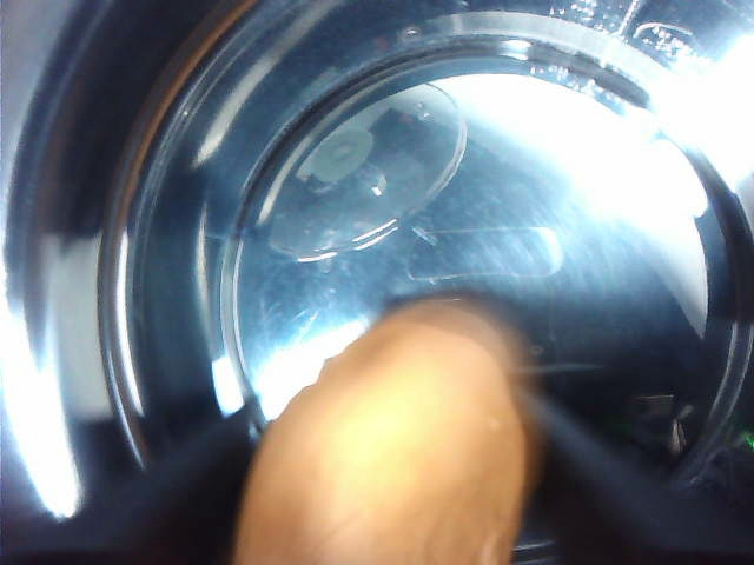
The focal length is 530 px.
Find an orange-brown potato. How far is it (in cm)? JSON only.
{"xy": [378, 470], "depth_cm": 8.1}
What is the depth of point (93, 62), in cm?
12.3
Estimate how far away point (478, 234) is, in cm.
14.7
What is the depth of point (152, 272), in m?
0.150
